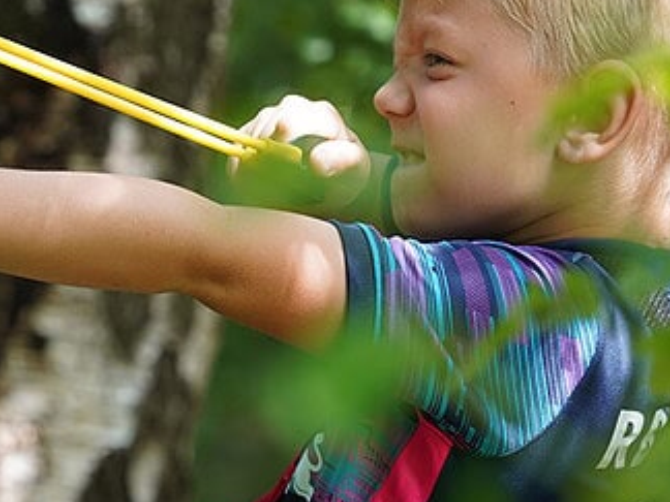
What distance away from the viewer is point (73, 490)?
583cm

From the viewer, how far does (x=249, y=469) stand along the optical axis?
28.9 ft

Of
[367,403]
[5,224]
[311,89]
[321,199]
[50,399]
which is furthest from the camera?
[311,89]

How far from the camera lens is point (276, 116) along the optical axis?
4.45 meters

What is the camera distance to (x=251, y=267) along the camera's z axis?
3309 millimetres

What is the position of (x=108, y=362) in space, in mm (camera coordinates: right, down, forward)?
(-327, 161, 5859)

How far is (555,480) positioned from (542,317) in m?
1.24

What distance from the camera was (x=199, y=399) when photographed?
6.14m

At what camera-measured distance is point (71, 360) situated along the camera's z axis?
580cm

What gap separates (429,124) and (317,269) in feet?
1.29

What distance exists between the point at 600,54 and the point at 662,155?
120 millimetres

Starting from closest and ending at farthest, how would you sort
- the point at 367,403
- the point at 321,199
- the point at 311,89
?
the point at 367,403 → the point at 321,199 → the point at 311,89

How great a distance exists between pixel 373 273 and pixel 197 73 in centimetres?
261

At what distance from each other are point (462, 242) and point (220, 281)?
291 mm

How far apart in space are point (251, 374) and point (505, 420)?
453 cm

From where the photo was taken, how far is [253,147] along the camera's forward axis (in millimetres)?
3912

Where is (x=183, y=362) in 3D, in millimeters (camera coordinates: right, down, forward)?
(-227, 167, 6056)

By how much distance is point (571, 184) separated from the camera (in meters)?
3.71

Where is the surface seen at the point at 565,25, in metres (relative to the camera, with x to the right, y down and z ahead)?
(0.21, -0.20, 3.69)

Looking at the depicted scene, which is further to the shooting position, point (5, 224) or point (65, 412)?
point (65, 412)

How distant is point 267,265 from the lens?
331 cm

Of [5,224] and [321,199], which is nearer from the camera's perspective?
[321,199]
